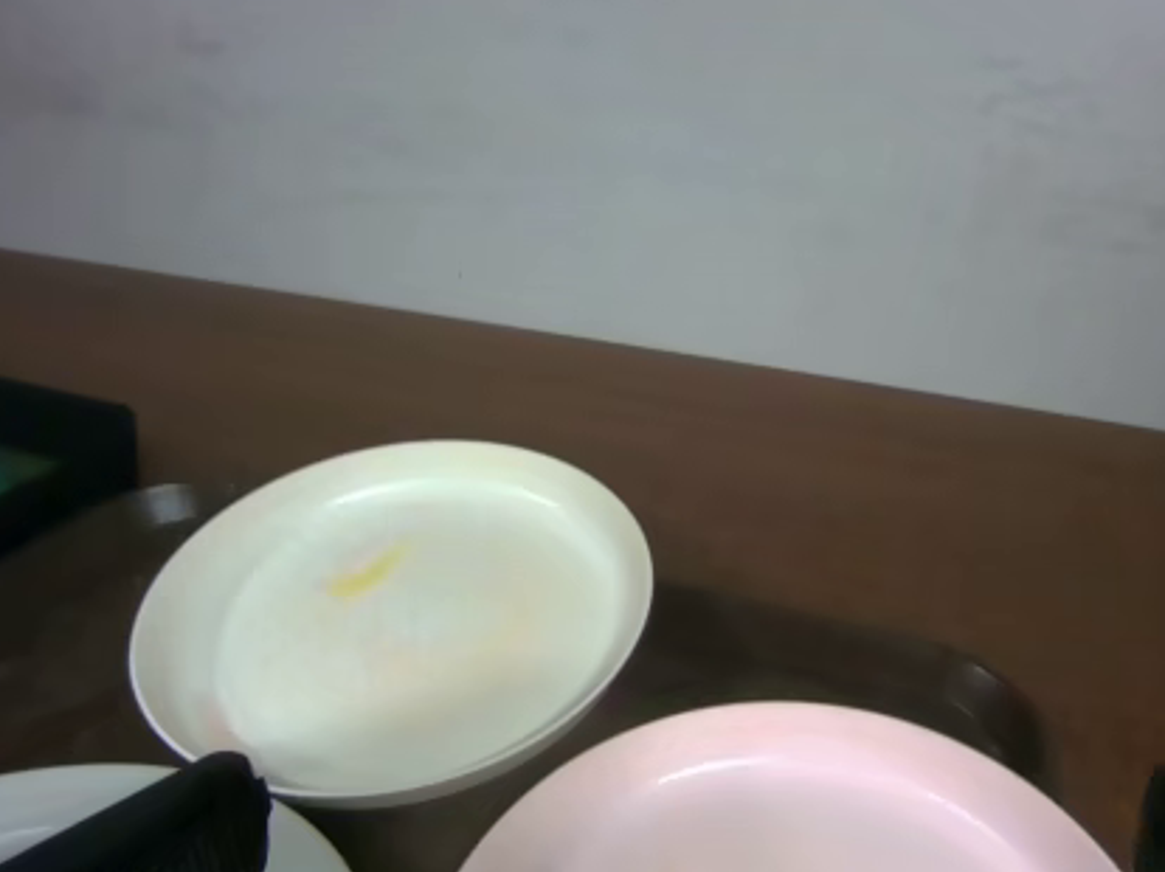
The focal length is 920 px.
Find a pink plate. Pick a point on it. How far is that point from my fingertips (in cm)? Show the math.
Where the fingertips would meet: pixel (693, 804), depth: about 9.5 cm
Pink plate: pixel (775, 839), depth: about 28.6 cm
Forward = object depth - fingertip depth = 28.6 - 9.5 = 19.1 cm
Right of the fingertips: about 2.5 cm
Down from the fingertips: about 8.2 cm
Distance = sqrt(forward^2 + right^2 + down^2) = sqrt(19.1^2 + 2.5^2 + 8.2^2) = 20.9 cm
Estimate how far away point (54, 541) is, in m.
0.39
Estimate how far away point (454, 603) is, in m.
0.37
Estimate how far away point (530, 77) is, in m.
0.59
